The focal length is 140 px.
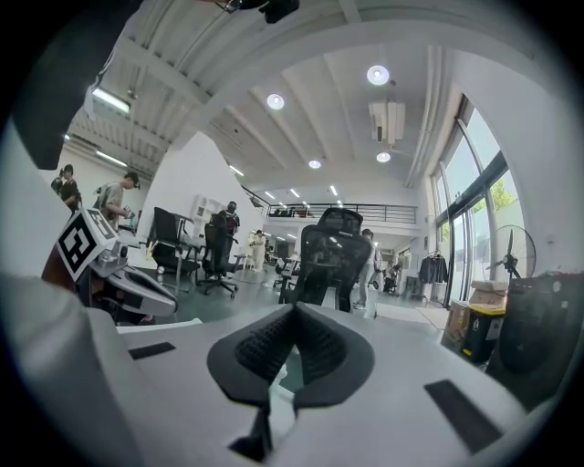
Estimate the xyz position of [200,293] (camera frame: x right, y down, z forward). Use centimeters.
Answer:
(-140.1, 84.9, 169.8)

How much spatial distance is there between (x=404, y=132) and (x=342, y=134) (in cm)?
238.6

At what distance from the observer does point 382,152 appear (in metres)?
4.37

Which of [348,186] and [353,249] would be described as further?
[348,186]

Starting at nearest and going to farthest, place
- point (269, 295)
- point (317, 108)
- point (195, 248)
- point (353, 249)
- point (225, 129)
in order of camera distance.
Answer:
point (353, 249), point (195, 248), point (269, 295), point (317, 108), point (225, 129)

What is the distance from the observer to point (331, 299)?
0.85 metres

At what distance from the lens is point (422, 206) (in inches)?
168.48

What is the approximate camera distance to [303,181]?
692.0 cm

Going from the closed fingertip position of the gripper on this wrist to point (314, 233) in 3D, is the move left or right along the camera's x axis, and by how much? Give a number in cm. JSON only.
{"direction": "right", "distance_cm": 12.5}

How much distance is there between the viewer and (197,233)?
10.932 ft

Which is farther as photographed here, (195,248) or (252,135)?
(252,135)

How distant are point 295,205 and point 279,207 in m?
0.83

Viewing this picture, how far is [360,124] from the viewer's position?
13.134ft

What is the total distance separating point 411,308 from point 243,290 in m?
4.07

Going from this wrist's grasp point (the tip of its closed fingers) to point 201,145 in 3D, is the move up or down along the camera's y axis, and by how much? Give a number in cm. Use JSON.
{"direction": "up", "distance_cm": 253.8}

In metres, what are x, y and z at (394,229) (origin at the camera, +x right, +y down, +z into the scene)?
(4.145, -0.248, 5.103)

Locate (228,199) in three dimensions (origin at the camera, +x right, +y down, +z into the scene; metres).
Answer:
(-2.240, -1.195, 4.245)

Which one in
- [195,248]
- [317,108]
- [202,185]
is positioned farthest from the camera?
[317,108]

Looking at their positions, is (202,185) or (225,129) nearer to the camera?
(202,185)

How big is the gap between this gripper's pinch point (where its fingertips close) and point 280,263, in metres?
3.19

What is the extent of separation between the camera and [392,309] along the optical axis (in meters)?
2.61

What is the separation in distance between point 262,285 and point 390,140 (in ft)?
20.95

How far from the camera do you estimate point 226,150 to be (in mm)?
6121

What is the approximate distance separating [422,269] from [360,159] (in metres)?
5.26

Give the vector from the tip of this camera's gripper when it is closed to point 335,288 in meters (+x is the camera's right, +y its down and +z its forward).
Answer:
(0.268, 0.303, 0.761)

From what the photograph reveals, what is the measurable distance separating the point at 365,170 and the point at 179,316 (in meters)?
7.65

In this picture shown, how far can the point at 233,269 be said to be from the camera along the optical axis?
2.01 meters
